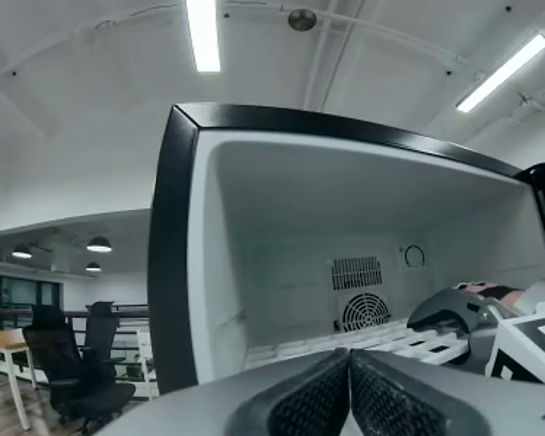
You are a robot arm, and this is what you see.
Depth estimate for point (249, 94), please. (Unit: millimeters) 2784 millimeters.
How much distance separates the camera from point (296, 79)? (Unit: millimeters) 2529 millimeters.
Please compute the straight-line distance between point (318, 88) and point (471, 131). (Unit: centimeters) 254.0 centimeters.
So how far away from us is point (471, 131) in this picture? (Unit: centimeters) 248.8 centimeters.
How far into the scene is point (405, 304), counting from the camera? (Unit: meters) 0.301 meters.
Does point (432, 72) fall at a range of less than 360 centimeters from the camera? Yes.
